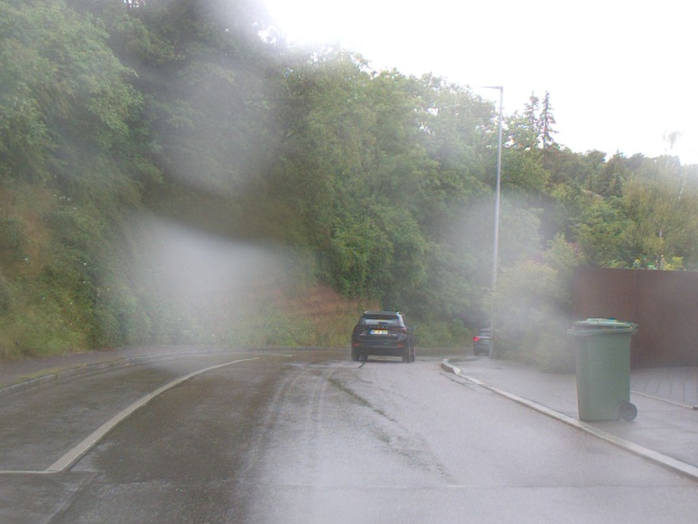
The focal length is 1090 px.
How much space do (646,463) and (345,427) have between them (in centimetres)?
325

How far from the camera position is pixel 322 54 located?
192 feet

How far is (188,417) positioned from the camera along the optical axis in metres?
12.0

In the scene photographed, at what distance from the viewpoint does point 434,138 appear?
261 ft

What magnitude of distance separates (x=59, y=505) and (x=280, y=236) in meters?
48.9

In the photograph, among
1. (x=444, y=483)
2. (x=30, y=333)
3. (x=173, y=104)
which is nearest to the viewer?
(x=444, y=483)

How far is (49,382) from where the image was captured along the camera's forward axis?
16.6 meters

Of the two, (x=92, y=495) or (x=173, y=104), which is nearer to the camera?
(x=92, y=495)

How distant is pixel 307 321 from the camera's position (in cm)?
5397

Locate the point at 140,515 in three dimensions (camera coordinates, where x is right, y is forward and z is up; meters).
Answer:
(-1.32, 6.87, -1.53)

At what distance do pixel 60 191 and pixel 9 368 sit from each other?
39.7ft

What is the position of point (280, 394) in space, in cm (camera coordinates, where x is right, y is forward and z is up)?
(-96, 1509, -175)

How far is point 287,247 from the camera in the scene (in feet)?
182

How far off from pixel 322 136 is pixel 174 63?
16.4 m

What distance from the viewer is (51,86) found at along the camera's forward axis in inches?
1086

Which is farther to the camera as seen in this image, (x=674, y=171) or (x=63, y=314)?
(x=674, y=171)

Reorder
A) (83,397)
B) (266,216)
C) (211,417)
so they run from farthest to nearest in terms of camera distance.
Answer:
(266,216)
(83,397)
(211,417)

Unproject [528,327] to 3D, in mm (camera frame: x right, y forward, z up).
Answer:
(4206, 25618, -1472)

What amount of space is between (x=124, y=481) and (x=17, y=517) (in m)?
1.38

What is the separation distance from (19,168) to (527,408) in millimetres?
15605

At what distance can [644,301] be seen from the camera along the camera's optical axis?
70.5 feet

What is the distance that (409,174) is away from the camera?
71268 millimetres

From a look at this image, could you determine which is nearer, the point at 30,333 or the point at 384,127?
the point at 30,333
